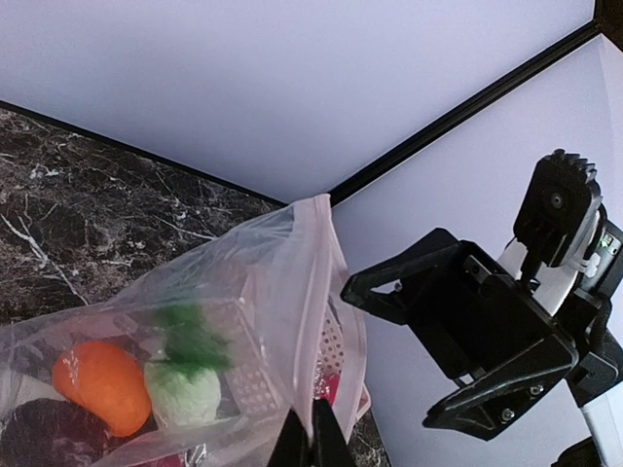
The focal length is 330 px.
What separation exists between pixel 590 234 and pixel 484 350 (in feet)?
0.291

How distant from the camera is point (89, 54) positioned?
0.340 meters

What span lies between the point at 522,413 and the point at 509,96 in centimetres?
76.9

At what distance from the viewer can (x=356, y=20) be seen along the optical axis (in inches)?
17.38

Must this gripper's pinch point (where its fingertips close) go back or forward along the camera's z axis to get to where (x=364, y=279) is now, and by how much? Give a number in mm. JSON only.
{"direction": "forward", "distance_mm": 67}

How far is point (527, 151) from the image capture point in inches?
23.98

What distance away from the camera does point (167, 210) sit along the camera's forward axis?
19.40 inches

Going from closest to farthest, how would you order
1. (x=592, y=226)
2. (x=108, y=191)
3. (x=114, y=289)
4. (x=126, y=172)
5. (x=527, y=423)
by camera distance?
(x=592, y=226) < (x=114, y=289) < (x=108, y=191) < (x=126, y=172) < (x=527, y=423)

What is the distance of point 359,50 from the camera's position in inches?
19.48

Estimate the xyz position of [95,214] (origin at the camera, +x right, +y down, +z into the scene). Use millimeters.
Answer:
(-272, -27, 381)

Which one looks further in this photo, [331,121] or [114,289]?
[331,121]

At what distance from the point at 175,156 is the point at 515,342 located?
1.903 feet

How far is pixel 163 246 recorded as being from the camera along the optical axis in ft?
1.480

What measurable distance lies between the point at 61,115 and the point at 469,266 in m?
0.551

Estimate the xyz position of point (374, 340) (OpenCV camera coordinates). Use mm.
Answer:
(167, 247, 747)

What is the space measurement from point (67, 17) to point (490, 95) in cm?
82.4

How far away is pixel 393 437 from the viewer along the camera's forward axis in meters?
0.663

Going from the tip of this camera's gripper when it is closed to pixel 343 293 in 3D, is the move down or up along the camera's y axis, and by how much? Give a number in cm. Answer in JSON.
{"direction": "up", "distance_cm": 2.6}

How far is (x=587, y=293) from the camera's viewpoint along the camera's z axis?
0.577ft

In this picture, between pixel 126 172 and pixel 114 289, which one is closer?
pixel 114 289

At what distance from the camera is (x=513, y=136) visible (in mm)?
632

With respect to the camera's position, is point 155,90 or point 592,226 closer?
point 592,226

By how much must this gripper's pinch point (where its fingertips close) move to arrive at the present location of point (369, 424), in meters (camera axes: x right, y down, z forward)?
(0.135, 0.339, 0.515)

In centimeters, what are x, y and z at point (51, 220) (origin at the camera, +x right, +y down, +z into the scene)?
(-30.2, -1.7, 32.1)

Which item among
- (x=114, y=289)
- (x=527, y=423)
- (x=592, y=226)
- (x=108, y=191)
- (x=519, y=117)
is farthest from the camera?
(x=519, y=117)

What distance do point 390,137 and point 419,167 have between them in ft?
0.334

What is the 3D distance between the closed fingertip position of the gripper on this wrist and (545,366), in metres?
0.107
